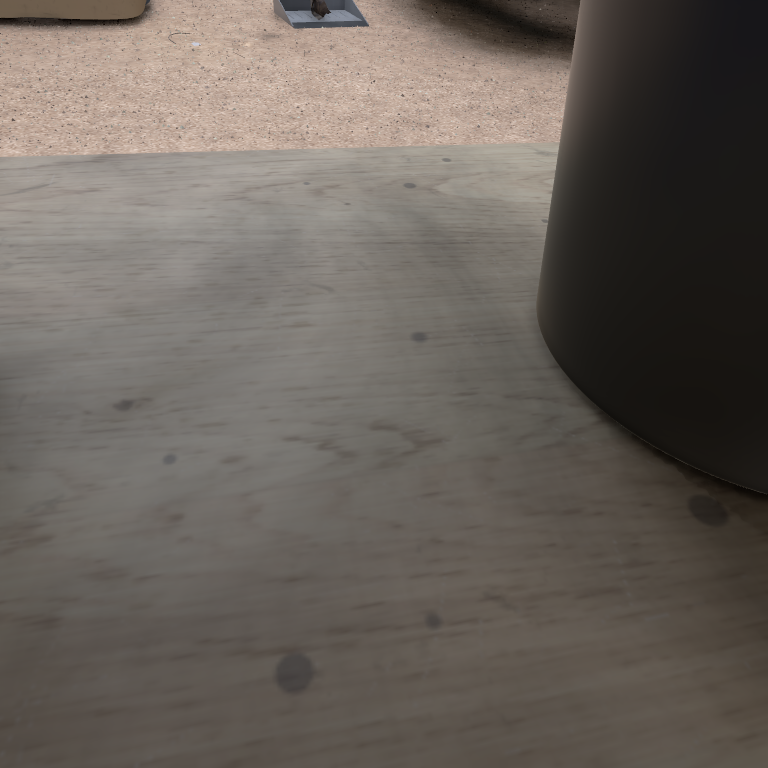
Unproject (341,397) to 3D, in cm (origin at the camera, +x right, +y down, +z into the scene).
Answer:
(-1.8, 0.6, 25.2)

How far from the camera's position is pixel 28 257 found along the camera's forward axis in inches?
12.41

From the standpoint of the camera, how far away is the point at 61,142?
1.020m

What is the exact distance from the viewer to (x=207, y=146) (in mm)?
1048

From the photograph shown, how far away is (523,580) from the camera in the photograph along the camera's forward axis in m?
0.194

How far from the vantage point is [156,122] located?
3.660ft

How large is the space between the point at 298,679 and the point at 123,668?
5.0cm

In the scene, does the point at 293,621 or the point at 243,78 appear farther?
the point at 243,78

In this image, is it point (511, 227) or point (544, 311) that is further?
point (511, 227)

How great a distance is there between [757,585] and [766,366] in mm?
75

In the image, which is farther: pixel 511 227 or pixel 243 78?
pixel 243 78

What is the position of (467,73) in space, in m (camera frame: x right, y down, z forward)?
(0.215, -0.798, 1.489)

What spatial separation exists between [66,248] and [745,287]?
0.327 m

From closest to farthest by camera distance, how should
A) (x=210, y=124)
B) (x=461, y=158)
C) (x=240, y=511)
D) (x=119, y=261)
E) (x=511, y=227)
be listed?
(x=240, y=511) → (x=119, y=261) → (x=511, y=227) → (x=461, y=158) → (x=210, y=124)

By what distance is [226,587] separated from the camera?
0.609 feet

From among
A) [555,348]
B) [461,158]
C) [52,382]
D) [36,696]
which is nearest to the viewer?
[36,696]

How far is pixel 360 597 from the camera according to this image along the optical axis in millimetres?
186

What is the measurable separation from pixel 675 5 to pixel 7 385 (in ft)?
0.900

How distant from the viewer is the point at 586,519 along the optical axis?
0.214m

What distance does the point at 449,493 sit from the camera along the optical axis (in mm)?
218

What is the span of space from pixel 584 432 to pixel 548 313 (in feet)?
0.205

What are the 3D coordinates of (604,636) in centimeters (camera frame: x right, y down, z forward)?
(6.9, 7.9, 18.2)

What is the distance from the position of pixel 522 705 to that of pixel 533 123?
1295mm
